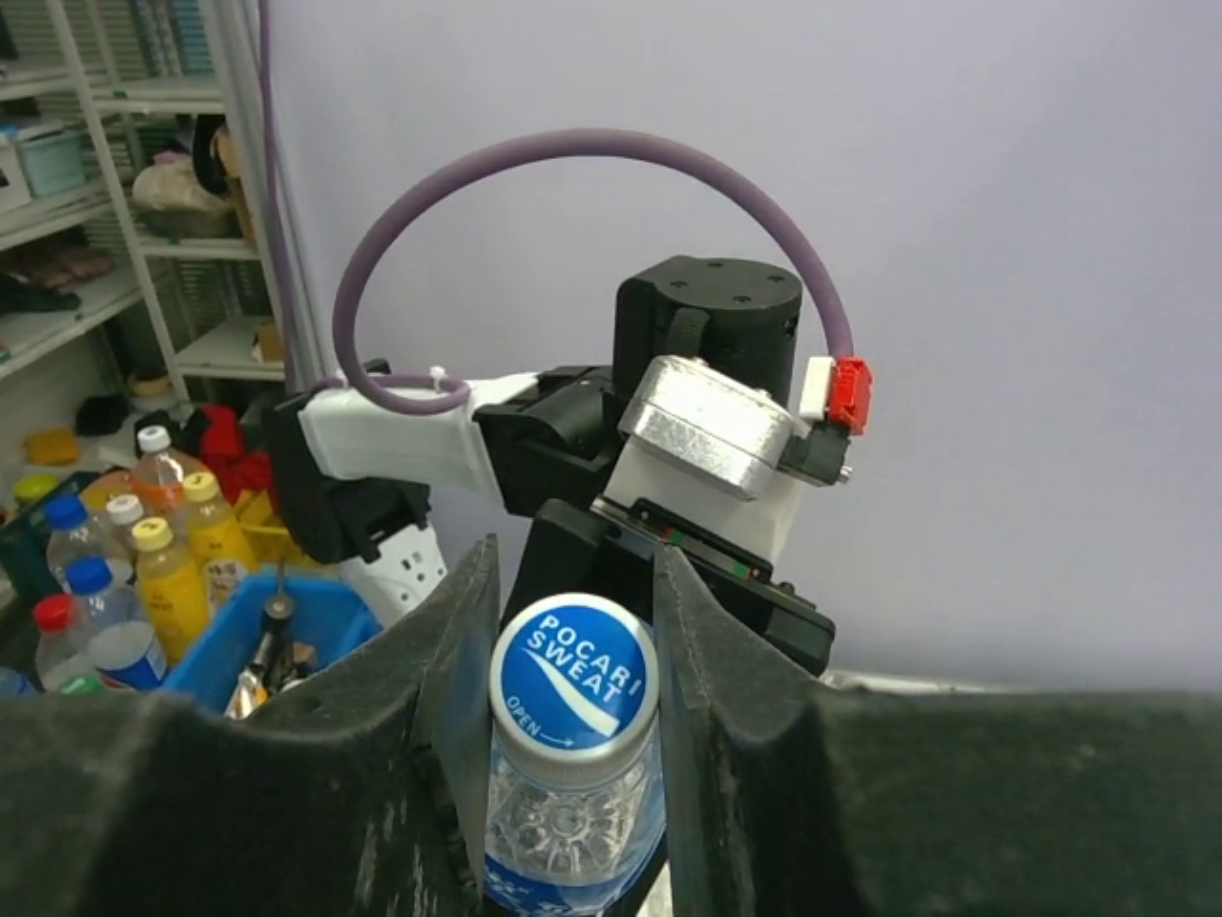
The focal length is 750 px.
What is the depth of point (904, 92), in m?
0.562
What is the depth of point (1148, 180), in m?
0.573
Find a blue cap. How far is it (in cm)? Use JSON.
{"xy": [86, 574], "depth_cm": 64.4}
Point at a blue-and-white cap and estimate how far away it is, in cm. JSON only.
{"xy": [575, 660], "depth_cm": 12.6}
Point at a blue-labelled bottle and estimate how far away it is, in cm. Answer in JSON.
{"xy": [575, 782], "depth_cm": 12.6}
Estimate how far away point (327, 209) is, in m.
0.668
